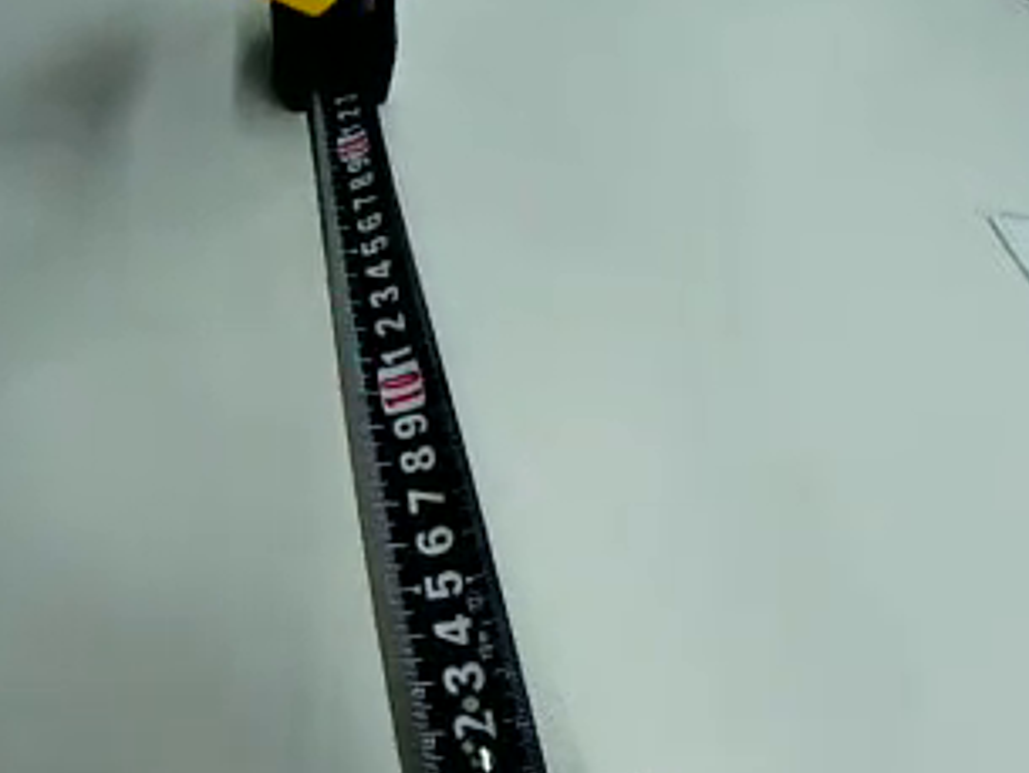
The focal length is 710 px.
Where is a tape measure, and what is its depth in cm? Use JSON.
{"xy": [474, 751], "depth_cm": 12.7}
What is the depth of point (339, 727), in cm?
14.2
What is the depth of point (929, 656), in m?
0.154
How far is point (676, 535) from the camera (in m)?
0.166
